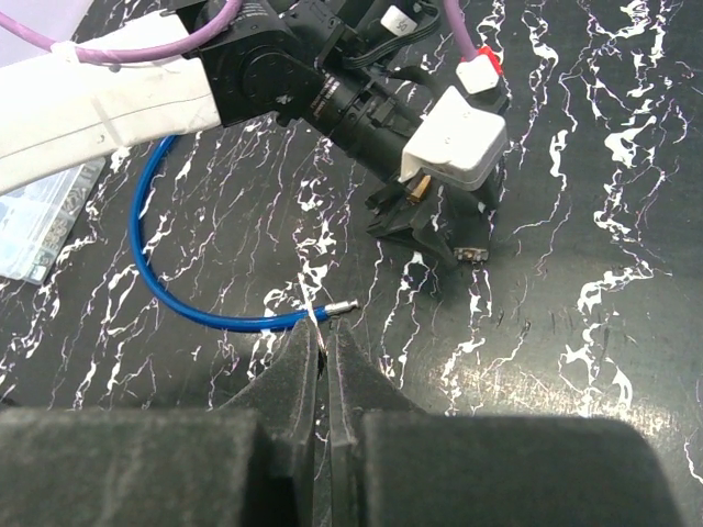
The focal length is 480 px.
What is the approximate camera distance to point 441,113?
0.291 m

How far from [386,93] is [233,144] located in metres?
0.299

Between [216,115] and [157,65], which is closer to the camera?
[157,65]

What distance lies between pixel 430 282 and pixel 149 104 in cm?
27.7

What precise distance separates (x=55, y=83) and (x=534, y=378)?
0.386 metres

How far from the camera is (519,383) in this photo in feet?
1.269

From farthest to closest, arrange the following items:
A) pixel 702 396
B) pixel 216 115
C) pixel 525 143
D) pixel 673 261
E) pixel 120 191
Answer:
pixel 120 191
pixel 525 143
pixel 673 261
pixel 702 396
pixel 216 115

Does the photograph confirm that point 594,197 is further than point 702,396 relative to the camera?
Yes

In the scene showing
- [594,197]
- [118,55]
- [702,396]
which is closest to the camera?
[118,55]

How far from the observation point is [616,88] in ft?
1.535

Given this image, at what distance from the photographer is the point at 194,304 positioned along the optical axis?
1.672 feet

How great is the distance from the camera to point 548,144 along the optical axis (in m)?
0.465

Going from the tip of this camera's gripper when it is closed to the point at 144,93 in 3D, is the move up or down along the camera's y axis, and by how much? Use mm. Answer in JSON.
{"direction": "up", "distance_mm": 118}

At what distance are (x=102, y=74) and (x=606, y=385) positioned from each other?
404mm

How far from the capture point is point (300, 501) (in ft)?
0.188

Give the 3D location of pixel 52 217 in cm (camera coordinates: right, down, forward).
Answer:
(-38.5, -5.9, 59.2)

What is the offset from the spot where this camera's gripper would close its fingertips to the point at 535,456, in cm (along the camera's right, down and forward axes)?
(2.1, -0.8, -11.6)

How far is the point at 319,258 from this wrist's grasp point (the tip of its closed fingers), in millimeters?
340

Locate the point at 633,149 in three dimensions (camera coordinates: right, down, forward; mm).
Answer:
(253, -102, 438)

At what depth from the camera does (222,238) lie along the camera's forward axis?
21.07 inches

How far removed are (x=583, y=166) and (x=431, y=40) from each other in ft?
0.792

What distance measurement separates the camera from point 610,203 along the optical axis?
0.424 metres

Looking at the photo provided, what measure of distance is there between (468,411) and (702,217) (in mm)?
248

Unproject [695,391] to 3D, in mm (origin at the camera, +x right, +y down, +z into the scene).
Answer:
(249, 93, 351)

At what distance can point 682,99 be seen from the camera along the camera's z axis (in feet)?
1.457

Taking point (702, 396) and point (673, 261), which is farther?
point (673, 261)

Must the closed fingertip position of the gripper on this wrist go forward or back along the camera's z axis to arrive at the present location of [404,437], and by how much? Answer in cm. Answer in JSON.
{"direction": "back", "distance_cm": 11.6}
